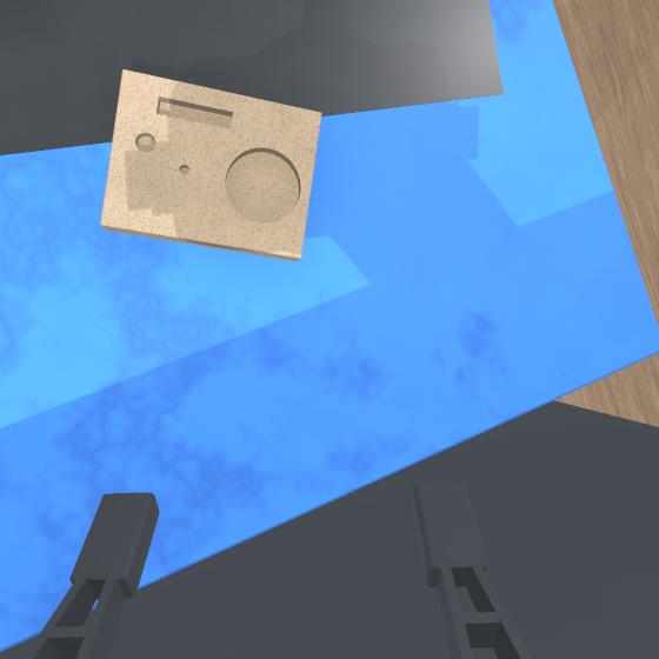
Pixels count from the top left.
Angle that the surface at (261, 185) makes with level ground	0°
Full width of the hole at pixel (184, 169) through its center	0.5 centimeters
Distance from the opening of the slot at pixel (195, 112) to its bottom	0.7 centimeters
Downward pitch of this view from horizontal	79°
